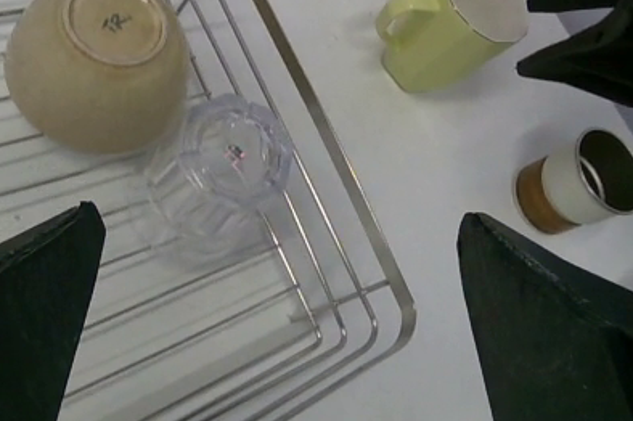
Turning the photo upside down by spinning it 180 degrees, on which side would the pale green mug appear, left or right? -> left
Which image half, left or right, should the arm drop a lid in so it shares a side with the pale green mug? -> right
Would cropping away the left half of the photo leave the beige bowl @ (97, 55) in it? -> no
